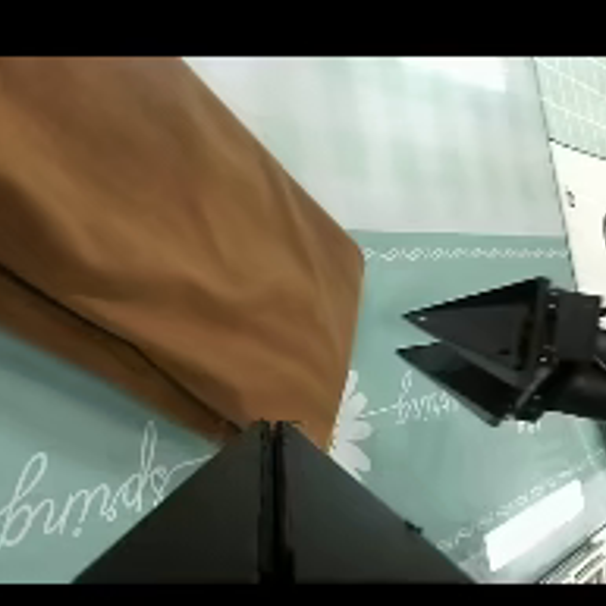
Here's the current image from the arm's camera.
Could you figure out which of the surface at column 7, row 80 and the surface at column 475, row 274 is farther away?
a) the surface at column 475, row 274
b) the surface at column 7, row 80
a) the surface at column 475, row 274
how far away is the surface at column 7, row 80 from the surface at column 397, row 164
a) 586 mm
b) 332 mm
b) 332 mm
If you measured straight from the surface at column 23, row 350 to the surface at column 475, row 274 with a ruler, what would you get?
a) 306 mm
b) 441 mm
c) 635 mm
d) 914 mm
b) 441 mm
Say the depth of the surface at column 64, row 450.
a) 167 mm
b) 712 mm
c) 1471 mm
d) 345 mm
d) 345 mm
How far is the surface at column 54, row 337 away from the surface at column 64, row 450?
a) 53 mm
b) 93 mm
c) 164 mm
a) 53 mm
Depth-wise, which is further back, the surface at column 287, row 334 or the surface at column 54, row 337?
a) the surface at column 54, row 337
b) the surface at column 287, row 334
b) the surface at column 287, row 334
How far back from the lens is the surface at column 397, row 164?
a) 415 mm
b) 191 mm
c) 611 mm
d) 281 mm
c) 611 mm
